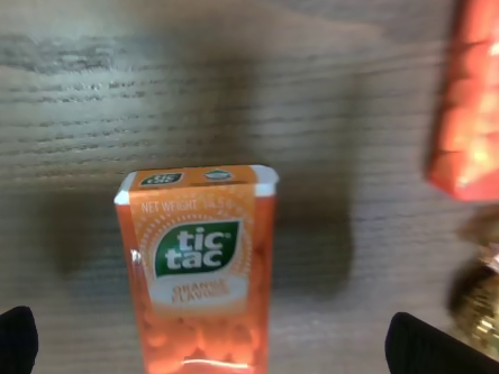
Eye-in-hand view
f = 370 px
how much to move the arm left or right and up or down so it lines up with the gold-wrapped candy
a) 0.08m right, then 0.01m up
b) 0.08m left, then 0.01m up
=> a)
Teleop check: in the wrist view, should I jog up or down to line up with the orange mint box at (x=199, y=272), and how far? Round it.
=> 0.02m up
Depth estimate for the gold-wrapped candy, please.
a) 0.19m
b) 0.11m
=> b)
